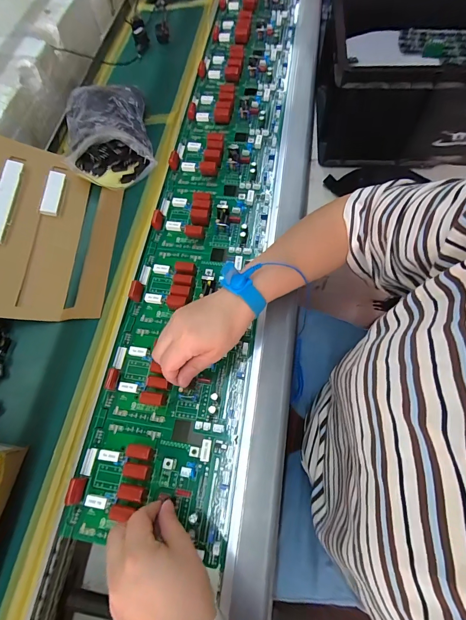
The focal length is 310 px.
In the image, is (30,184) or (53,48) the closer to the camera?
(30,184)

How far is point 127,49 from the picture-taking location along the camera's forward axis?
0.625m

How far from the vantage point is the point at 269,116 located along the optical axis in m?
0.544

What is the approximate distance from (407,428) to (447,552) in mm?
71

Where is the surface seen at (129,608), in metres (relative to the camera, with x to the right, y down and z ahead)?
(-0.076, 0.221, 0.233)

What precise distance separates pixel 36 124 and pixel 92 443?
56.4 centimetres

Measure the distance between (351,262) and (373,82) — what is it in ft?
1.476

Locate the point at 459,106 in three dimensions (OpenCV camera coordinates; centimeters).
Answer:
(45.7, -41.0, 63.4)

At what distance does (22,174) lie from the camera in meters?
0.479

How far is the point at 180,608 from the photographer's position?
22.9 centimetres

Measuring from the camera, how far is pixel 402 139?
714 mm

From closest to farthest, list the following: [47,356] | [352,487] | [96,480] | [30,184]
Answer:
[352,487]
[96,480]
[47,356]
[30,184]

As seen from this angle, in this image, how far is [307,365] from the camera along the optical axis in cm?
54.1

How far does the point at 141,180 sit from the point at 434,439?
0.485 meters

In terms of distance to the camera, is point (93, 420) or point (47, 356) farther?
point (47, 356)

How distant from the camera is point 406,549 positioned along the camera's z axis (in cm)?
20.3

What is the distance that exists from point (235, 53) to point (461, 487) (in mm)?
735

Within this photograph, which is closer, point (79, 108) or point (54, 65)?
point (79, 108)

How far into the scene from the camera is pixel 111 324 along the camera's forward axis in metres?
0.420

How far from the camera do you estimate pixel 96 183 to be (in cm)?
48.8

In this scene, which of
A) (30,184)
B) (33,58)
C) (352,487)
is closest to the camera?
(352,487)

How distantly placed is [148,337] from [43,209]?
26.2cm

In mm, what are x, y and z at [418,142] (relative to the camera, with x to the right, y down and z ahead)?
(422, -383, 717)
